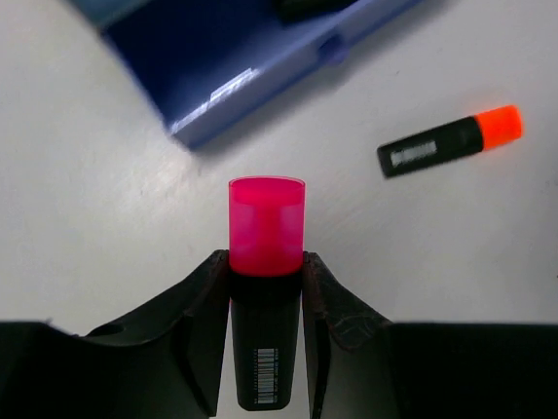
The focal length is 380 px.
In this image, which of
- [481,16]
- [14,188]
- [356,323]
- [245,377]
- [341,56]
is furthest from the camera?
[481,16]

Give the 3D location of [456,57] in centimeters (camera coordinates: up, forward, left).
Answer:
(11.4, 28.5, -13.2)

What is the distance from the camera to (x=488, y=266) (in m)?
0.290

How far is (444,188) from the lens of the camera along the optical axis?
28.6cm

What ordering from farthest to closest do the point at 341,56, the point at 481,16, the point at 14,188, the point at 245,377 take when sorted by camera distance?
1. the point at 481,16
2. the point at 14,188
3. the point at 341,56
4. the point at 245,377

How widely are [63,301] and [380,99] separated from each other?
26.9 cm

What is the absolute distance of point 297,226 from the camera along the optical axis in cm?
13.2

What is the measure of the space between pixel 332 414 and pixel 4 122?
29.5cm

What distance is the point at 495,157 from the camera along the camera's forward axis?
0.289m

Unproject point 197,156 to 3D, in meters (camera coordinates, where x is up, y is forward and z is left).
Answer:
(0.038, 0.272, 0.058)

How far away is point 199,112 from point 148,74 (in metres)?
0.096

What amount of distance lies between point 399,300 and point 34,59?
0.311 m

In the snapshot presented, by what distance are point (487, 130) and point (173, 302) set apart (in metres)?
0.261

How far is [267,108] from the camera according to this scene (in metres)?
0.275

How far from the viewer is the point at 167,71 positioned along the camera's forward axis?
26.7 centimetres

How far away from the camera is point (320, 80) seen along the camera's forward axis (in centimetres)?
27.8

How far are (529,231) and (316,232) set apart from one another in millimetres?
166

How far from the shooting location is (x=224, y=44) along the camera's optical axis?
0.270 metres

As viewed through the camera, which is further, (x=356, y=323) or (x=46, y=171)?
(x=46, y=171)

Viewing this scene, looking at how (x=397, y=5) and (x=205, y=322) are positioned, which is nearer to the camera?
(x=205, y=322)

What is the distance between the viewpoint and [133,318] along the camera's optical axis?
0.083 m

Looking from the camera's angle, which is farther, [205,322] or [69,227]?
[69,227]

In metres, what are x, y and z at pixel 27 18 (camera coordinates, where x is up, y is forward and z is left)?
(0.131, 0.262, 0.171)
